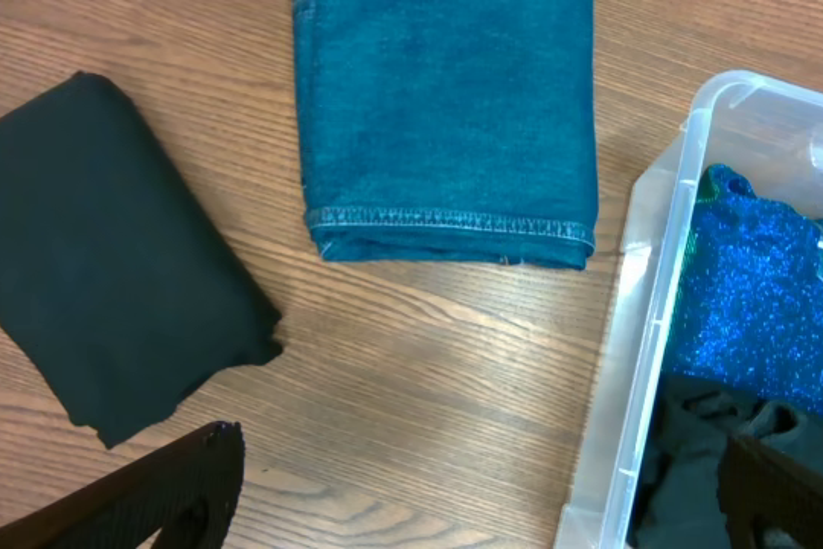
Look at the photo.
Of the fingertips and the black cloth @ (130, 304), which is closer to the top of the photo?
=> the black cloth @ (130, 304)
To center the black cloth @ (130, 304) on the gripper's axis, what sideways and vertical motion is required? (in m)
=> left: 0.235 metres; down: 0.090 metres
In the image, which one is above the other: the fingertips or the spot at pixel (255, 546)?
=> the fingertips
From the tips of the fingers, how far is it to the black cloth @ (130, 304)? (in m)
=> approx. 0.332 metres
